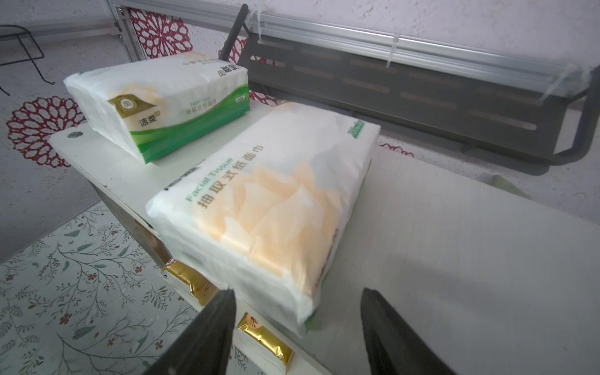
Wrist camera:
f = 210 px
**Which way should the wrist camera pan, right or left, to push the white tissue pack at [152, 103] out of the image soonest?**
Right.

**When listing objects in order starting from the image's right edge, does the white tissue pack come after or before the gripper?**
After.

